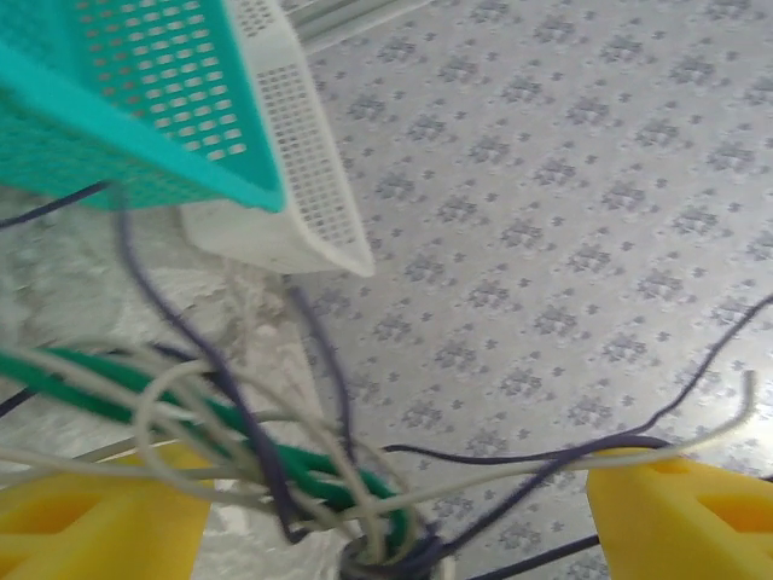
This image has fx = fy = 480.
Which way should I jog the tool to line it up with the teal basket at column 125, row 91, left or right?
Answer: left
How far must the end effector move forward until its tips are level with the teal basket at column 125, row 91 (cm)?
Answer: The teal basket at column 125, row 91: 26.6 cm.
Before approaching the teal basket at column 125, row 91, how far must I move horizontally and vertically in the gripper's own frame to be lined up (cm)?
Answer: It's 18.2 cm to the left and 5.7 cm up.
